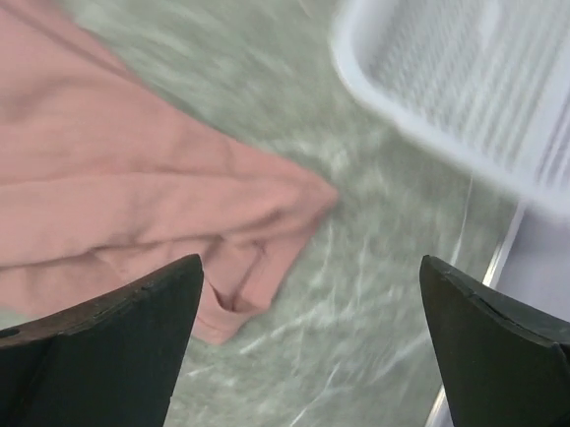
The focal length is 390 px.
side offset the white basket at x=504, y=77 (cm) = right 17.9
fingertips to the white basket at x=504, y=77 along approach axis (cm) = 26.2
the pink cloth at x=119, y=185 z-depth (cm) = 30.1
the pink cloth at x=119, y=185 horizontal side vs hand = left
